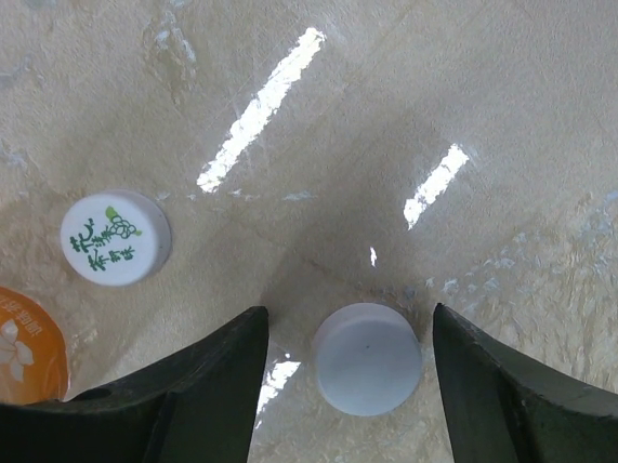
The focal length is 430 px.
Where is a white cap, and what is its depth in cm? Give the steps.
Position in the image: (114, 232)
Endpoints: (101, 193), (130, 282)
Apparent size = √((130 − 101)² + (282 − 193)²) = 94 px
Real size ≈ 2.8 cm
Depth = focal length × real size / apparent size = 430 × 2.8 / 94 = 12.8 cm
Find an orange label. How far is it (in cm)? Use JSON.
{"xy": [33, 365], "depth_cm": 12.2}
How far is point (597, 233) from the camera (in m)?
0.16
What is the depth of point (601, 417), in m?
0.05
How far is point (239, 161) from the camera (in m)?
0.14
